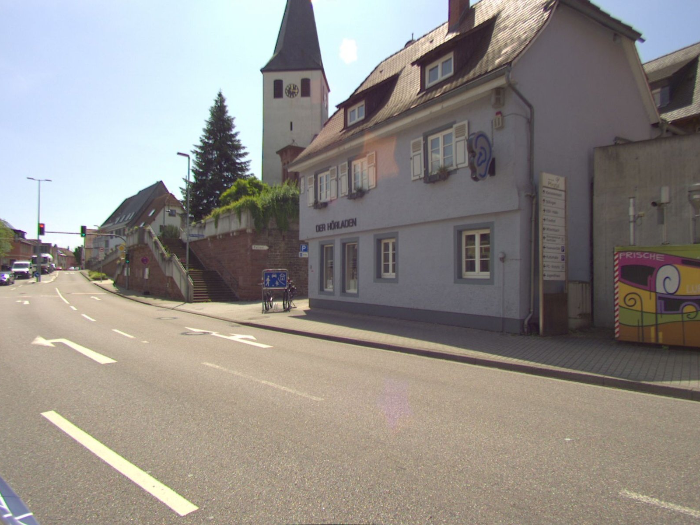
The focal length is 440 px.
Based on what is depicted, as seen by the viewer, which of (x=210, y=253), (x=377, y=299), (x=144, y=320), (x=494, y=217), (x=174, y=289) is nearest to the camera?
(x=494, y=217)

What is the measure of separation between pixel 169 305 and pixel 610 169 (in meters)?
21.4

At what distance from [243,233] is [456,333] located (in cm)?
1741

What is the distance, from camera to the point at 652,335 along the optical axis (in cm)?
838

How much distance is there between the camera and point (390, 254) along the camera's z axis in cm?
1385

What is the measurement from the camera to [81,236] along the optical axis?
3889 centimetres

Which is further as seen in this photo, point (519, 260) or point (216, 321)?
point (216, 321)

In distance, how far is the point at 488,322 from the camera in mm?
10519

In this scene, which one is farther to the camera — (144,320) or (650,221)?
(144,320)

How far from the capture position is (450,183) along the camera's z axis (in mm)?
11409

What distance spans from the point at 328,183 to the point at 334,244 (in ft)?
8.18

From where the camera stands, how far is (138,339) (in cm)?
1035

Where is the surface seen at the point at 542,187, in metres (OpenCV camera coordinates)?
(4.20, -1.60, 9.70)

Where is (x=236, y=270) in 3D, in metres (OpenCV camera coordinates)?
(-6.89, 0.46, 26.07)

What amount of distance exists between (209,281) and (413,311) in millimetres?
18626

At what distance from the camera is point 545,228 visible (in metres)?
10.2

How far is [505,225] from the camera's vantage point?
10180 millimetres

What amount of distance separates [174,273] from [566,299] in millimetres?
23158

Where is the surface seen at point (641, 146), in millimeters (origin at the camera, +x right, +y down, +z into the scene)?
(6988, -2704, 10728)

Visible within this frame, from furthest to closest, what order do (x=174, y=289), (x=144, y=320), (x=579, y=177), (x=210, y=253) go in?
(x=210, y=253)
(x=174, y=289)
(x=144, y=320)
(x=579, y=177)

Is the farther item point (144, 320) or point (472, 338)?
point (144, 320)

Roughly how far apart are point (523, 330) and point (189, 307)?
56.9 feet

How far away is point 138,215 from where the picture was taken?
3079 inches
